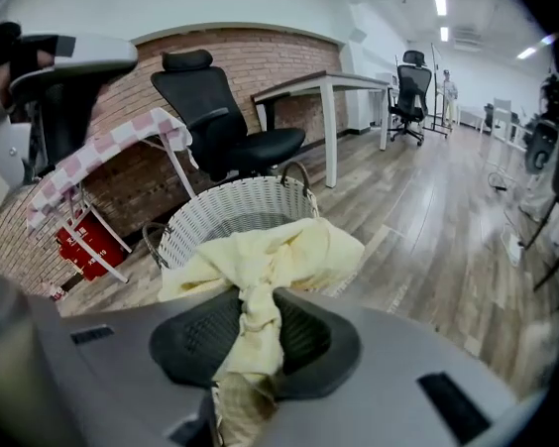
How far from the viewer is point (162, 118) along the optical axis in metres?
0.391

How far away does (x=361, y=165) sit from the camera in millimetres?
1249

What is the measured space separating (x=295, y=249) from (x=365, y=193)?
40.35 inches

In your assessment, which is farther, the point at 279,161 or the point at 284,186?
the point at 279,161

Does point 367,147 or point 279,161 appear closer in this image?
point 279,161

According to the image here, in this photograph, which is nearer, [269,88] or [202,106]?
[202,106]

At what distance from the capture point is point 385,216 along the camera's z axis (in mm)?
769

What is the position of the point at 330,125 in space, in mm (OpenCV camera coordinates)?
(313, -567, 771)

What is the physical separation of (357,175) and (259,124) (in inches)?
38.12

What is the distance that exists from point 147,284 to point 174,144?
32.08 inches

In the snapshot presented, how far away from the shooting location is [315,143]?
1.765 meters

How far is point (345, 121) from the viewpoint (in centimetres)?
194.0

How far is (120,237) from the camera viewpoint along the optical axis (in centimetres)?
83.8

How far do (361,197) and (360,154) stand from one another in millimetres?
841

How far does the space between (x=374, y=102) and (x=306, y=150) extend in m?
1.912

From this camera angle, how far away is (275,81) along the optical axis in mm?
1096

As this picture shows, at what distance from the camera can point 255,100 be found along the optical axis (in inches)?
41.12

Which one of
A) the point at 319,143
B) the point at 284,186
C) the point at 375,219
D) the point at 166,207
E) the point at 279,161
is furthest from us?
the point at 319,143

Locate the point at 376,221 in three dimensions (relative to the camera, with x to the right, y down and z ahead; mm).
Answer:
(521, -7, 754)

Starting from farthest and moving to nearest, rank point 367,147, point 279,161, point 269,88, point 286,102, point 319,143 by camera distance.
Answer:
point 319,143 > point 367,147 > point 286,102 > point 269,88 > point 279,161

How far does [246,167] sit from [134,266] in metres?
1.065

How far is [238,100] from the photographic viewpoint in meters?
0.999

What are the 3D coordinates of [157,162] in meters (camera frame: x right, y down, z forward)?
(-0.894, -0.457, 0.839)
